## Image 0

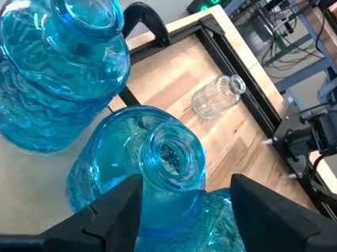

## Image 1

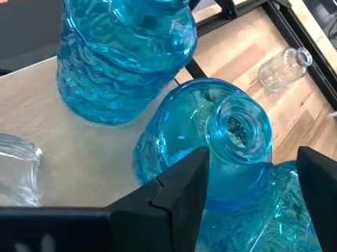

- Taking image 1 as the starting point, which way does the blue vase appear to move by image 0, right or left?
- Left
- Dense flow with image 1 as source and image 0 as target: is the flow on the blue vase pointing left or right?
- Left
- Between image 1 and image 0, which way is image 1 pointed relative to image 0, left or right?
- Left
